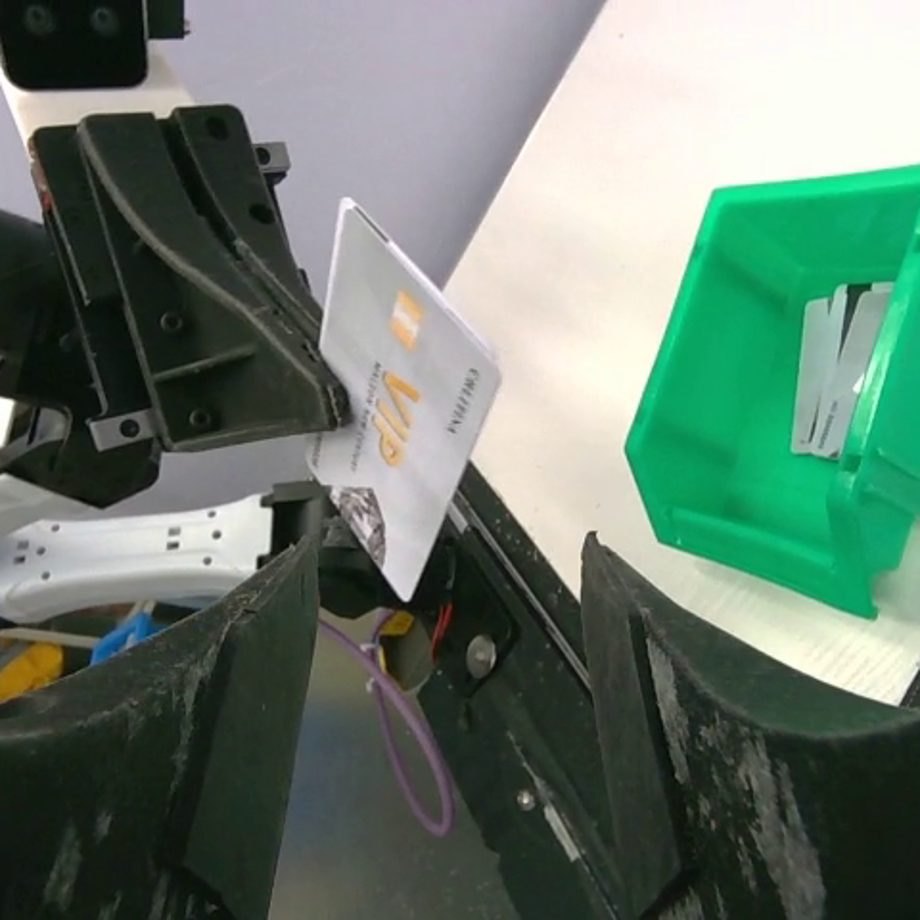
Q: Moving right, would the gripper be retreating from the green bin at pixel <811, 526>? Return a boolean.
A: false
Q: In terms of the image's left and right, which way does the card go to reach the green bin at pixel <811, 526>?
A: right
Q: To reach where the green bin at pixel <811, 526> sits, must the card move closer to the camera or farther from the camera?
A: farther
Q: The green bin at pixel <811, 526> doesn't move. Which direction in the frame, up or down, does the card have to travel to reach it?
A: down
